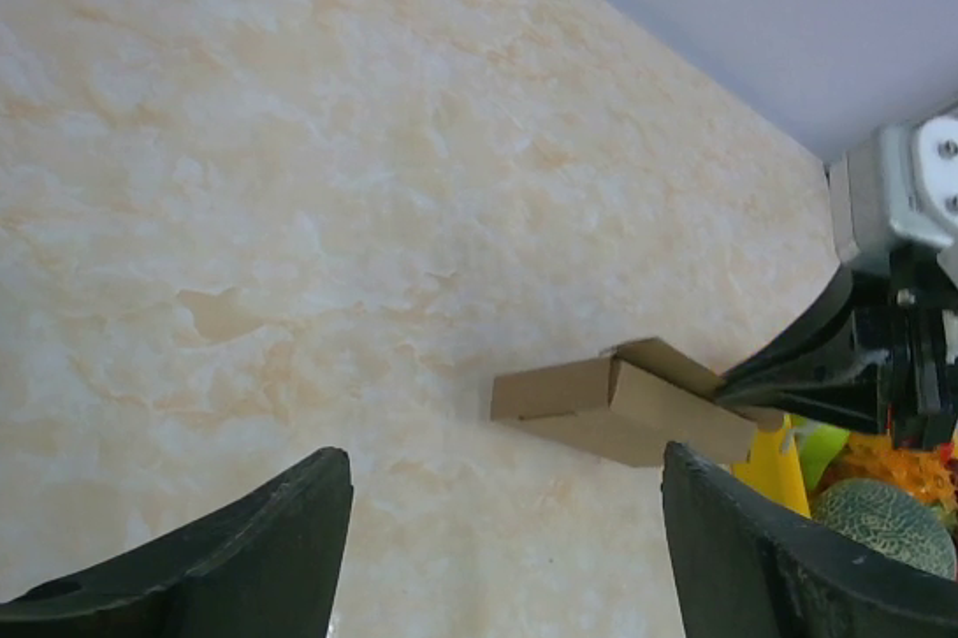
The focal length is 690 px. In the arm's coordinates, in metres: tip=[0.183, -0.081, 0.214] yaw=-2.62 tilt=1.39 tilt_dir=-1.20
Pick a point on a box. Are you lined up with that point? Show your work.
Box: pixel (617, 406)
Going straight down, the gripper lands at: (212, 584)
Offset right in the picture ≈ 0.135 m
Offset up in the picture ≈ 0.080 m
Picture right, in the arm's axes = (cos(yaw), sin(yaw)) = (cos(-2.62), sin(-2.62)) = (-0.867, -0.498)
Picture up, in the arm's axes = (-sin(yaw), cos(yaw)) = (0.498, -0.867)
Move = offset right * picture right + offset up * picture up = 0.135 * (-0.867, -0.498) + 0.080 * (0.498, -0.867) = (-0.077, -0.137) m
Target = tip + move = (0.183, -0.081) + (-0.077, -0.137) = (0.106, -0.218) m
Distance to move = sqrt((-0.077)^2 + (-0.137)^2) = 0.157 m
Lined up (within 0.02 m)? 0.157 >= 0.02, so no
